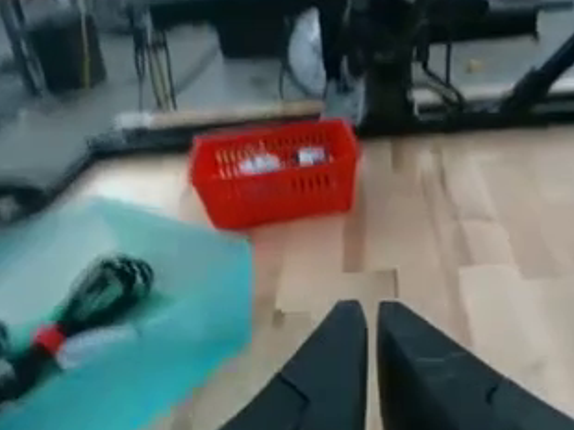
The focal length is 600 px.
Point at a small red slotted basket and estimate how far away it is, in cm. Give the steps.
Pixel: (273, 178)
Edge pixels: (192, 186), (358, 159)
Apparent size = sqrt((358 - 192)^2 + (186 - 159)^2) = 168 px
Actual size: about 15.8 cm
Depth = focal length * actual size / apparent size = 600 * 15.8 / 168 = 56.4 cm
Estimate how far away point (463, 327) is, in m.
0.431
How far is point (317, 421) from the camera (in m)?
0.063
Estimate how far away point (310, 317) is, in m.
0.454
